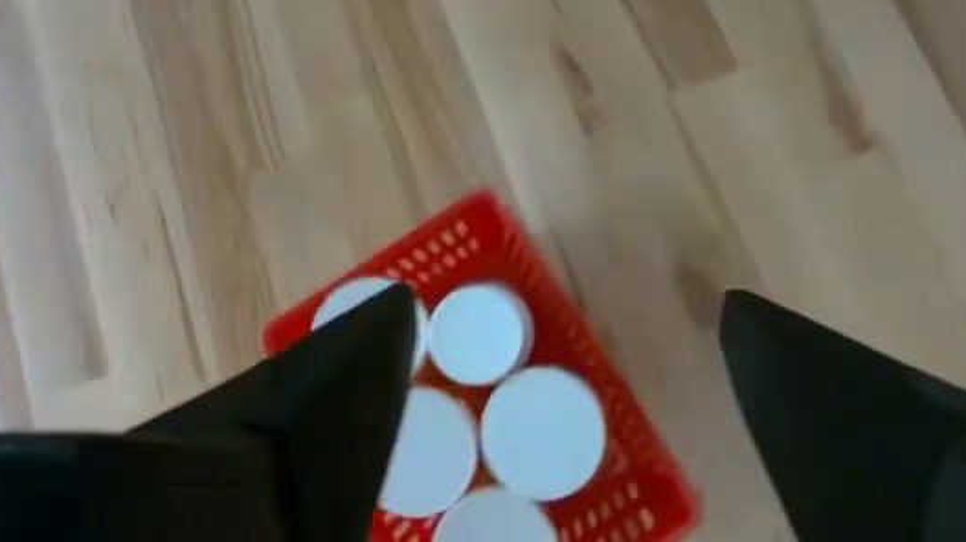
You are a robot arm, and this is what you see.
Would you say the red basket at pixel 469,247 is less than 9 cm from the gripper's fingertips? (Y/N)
N
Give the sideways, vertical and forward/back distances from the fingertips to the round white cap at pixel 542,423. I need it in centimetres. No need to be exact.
0 cm left, then 9 cm down, then 8 cm forward
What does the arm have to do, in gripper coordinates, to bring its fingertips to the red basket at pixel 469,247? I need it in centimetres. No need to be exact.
3 cm left, then 4 cm down, then 14 cm forward
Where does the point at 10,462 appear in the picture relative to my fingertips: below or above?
below
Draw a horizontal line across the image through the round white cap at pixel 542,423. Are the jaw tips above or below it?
above
